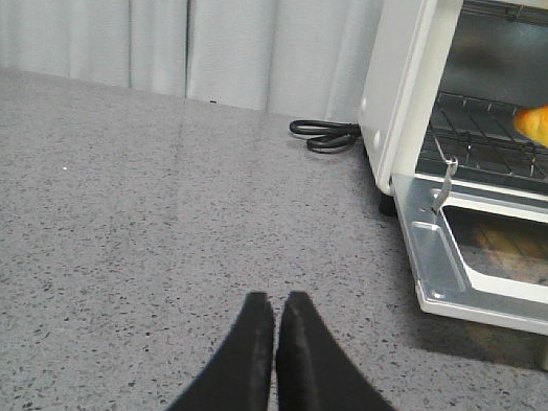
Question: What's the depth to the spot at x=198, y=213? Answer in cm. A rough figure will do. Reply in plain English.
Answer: The distance between the lens and the spot at x=198, y=213 is 38 centimeters.

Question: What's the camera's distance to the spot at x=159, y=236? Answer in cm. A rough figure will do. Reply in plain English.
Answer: From where the picture was taken, the spot at x=159, y=236 is about 35 centimeters away.

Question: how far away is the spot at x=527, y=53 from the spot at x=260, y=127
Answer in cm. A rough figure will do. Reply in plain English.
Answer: Measured in 3D, the distance from the spot at x=260, y=127 to the spot at x=527, y=53 is 29 centimeters.

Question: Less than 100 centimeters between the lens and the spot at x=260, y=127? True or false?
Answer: True

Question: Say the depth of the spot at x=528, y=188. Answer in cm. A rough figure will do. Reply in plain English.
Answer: The spot at x=528, y=188 lies at roughly 42 centimeters from the camera.

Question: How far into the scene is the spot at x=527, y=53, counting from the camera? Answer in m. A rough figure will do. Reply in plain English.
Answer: The spot at x=527, y=53 lies at roughly 0.51 meters from the camera.

